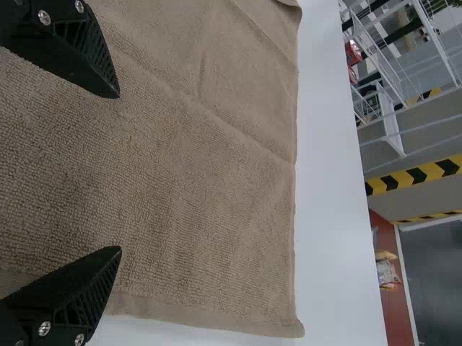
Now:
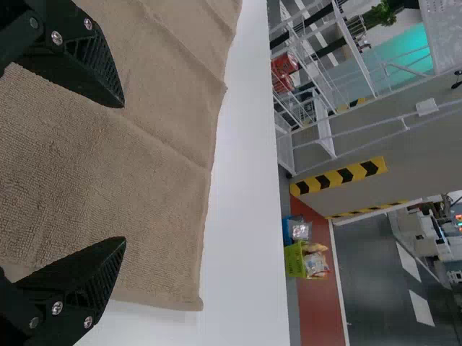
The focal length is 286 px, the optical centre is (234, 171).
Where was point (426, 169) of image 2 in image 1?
out of view
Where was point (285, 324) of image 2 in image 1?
out of view
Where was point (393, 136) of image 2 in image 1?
out of view
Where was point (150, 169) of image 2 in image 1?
[234, 166]
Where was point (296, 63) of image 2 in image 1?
[360, 53]
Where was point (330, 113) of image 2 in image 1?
[397, 107]
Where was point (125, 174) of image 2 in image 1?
[208, 171]
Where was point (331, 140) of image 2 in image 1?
[399, 137]
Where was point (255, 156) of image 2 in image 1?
[339, 152]
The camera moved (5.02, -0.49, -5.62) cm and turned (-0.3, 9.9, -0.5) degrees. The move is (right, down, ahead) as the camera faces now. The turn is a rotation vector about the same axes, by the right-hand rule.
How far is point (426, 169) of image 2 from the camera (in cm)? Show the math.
In image 1: out of view, so can't triangulate
Depth ≈ 210.9 cm
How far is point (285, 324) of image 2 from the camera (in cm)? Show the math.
In image 1: out of view, so can't triangulate
Depth ≈ 46.1 cm
